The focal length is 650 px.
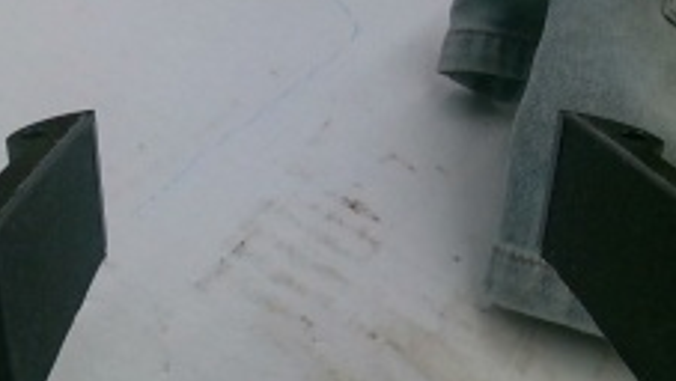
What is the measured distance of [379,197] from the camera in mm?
259

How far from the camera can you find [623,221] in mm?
93

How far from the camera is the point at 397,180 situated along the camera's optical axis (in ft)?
0.88

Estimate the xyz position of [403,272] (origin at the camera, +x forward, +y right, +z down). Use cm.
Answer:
(23.8, 2.3, 2.9)

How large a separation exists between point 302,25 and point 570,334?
191mm

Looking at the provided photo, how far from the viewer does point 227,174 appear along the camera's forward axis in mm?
253

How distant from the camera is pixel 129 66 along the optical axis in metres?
0.28

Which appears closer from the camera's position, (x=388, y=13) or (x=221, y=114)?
(x=221, y=114)

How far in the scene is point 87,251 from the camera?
3.76 inches

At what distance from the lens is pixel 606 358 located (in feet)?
0.76

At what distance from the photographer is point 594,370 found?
0.23 meters

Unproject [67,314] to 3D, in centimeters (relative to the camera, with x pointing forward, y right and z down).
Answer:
(8.7, -3.8, 1.7)

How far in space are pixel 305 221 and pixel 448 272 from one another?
5.5cm

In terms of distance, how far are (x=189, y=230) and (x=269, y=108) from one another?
76 mm

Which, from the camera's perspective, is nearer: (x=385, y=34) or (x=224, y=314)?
(x=224, y=314)

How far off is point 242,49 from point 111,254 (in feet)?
0.43

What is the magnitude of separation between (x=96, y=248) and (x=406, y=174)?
0.18m

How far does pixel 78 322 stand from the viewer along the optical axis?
19.9 cm

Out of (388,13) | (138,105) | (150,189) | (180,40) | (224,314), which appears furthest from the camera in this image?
(388,13)

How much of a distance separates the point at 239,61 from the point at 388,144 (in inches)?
3.21

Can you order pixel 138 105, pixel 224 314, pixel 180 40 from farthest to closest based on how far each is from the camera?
pixel 180 40, pixel 138 105, pixel 224 314

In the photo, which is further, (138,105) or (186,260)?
(138,105)

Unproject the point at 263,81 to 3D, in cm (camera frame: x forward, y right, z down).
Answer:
(29.3, -3.5, -5.0)
